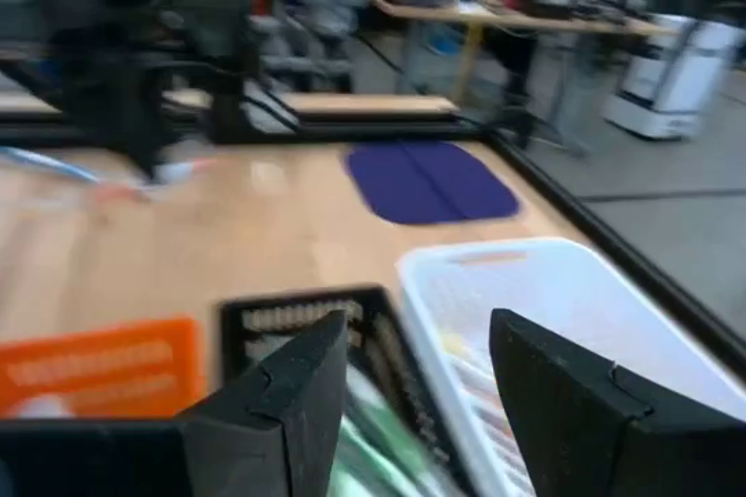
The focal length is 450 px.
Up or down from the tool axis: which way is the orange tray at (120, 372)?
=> down
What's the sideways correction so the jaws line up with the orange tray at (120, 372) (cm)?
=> left 15.6 centimetres
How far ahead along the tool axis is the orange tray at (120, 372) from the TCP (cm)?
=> 11.7 centimetres
